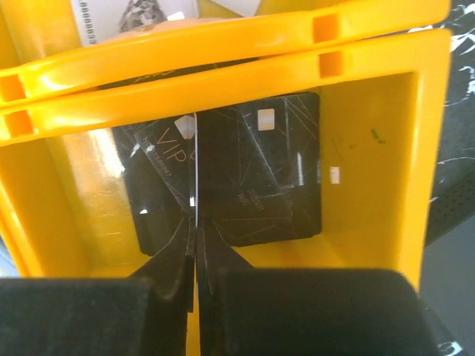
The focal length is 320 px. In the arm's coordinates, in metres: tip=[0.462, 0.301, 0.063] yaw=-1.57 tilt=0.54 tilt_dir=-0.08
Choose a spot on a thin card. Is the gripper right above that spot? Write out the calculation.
Thin card: pixel (195, 170)
Spot straight below the gripper: (183, 193)
Gap right in the image ≈ 0.006 m
Gap up in the image ≈ 0.013 m
Image right, in the arm's axes = (cos(yaw), sin(yaw)) = (cos(-1.57), sin(-1.57)) = (0.001, -1.000)
Image up, in the arm's axes = (-sin(yaw), cos(yaw)) = (1.000, 0.001)
Move = gap right × image right + gap up × image up = 0.006 × (0.001, -1.000) + 0.013 × (1.000, 0.001) = (0.013, -0.006) m
New position = tip + move = (0.462, 0.301) + (0.013, -0.006) = (0.475, 0.295) m
Distance to move = √(0.013² + (-0.006)²) = 0.014 m
Lined up (within 0.02 m)? 0.014 < 0.02, so yes
